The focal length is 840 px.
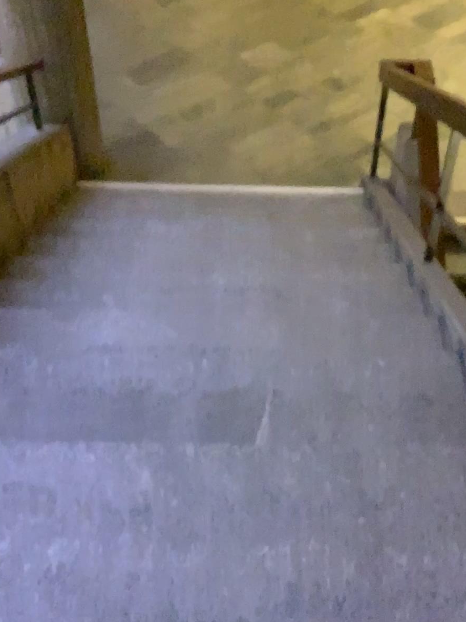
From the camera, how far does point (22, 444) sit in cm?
237

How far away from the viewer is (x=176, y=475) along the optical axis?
221 centimetres

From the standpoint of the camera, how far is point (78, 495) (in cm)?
209

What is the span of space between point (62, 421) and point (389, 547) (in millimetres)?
1068

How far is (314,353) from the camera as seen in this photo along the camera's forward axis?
295cm

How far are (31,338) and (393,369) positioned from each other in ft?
4.21

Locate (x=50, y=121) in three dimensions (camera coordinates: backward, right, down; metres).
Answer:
(-4.94, -1.07, -1.11)

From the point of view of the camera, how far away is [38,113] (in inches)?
191

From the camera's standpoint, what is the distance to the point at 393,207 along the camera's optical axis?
4490mm

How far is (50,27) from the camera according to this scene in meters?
4.87

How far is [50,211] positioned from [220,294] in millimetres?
1583

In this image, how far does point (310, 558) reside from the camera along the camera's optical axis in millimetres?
1890

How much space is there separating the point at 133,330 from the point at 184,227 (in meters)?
1.30

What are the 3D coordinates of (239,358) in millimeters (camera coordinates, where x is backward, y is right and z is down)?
(-2916, 24, 163)

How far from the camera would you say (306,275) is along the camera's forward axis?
3.64 m

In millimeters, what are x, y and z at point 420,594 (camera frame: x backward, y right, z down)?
(-1750, 395, 595)
